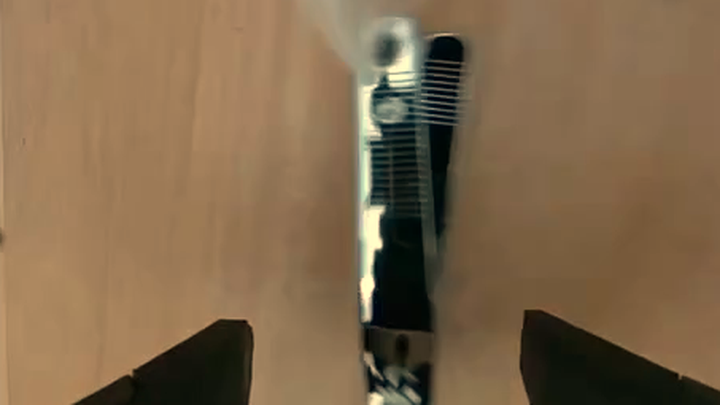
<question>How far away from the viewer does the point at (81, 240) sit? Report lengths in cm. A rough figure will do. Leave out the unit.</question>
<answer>12</answer>
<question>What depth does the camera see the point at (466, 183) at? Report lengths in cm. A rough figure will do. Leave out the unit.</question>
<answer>11</answer>
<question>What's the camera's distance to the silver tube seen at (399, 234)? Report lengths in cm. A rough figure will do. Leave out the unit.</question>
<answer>12</answer>
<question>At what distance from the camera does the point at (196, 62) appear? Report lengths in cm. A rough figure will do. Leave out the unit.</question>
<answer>11</answer>
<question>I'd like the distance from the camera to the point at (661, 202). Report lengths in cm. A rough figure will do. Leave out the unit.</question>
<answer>11</answer>
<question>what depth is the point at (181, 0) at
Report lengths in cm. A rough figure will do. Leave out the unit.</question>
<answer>11</answer>
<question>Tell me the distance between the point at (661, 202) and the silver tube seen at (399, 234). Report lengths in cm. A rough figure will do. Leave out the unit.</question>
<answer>5</answer>
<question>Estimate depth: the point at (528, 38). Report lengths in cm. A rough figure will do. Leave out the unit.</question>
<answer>10</answer>
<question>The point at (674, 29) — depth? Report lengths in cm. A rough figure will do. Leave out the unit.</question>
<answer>10</answer>
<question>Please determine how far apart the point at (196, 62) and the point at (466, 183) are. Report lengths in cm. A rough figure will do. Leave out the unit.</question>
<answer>6</answer>
